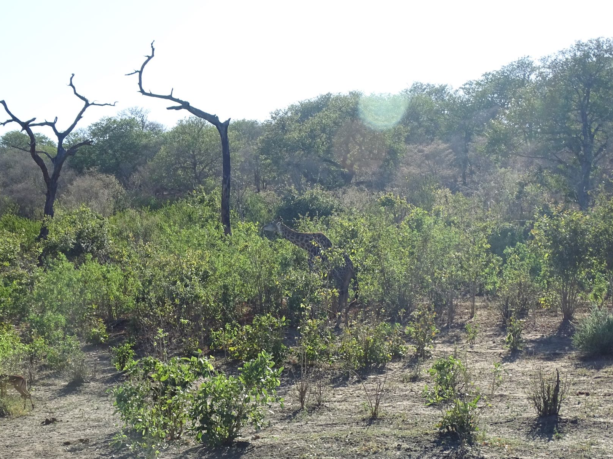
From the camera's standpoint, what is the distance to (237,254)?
11.5 m

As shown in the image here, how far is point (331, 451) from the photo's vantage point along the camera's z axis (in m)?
5.23

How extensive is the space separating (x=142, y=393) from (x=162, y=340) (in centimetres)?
350

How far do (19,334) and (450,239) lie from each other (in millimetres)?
7971

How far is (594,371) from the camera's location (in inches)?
289

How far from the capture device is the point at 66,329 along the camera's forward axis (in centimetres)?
1043

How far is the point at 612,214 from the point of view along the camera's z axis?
33.1 ft

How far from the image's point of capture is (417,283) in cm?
1184

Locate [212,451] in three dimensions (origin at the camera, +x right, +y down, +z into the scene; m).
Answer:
(-0.83, 1.96, 5.52)

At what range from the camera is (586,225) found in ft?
33.0

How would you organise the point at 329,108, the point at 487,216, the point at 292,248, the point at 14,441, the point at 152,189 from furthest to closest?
the point at 329,108 > the point at 152,189 > the point at 487,216 > the point at 292,248 > the point at 14,441

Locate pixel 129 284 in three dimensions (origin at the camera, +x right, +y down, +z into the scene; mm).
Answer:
(-3145, 970, 11078)

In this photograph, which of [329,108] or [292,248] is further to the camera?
[329,108]

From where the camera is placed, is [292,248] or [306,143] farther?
[306,143]

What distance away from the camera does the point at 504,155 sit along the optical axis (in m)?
29.3

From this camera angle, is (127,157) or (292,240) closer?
(292,240)

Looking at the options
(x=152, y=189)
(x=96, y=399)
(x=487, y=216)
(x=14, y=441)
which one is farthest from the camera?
(x=152, y=189)

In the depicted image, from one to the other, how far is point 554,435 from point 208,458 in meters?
2.89

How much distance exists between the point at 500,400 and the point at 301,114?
120ft

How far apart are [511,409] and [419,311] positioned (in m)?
4.49

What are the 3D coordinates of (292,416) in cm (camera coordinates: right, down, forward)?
(-15, 192, 642)

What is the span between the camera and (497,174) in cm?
2859

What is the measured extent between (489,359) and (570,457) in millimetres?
3940
